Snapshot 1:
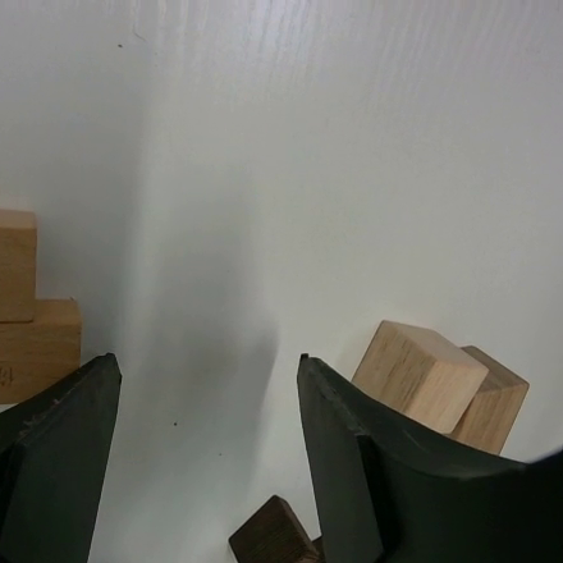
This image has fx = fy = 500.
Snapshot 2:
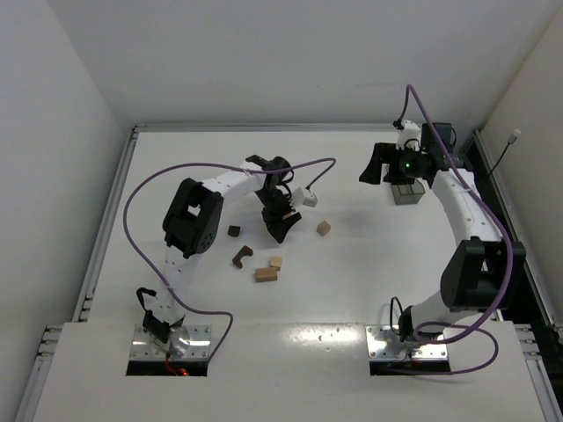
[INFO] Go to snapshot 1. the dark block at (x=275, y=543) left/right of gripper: Right.
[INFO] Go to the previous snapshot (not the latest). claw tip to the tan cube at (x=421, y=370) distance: 76mm.
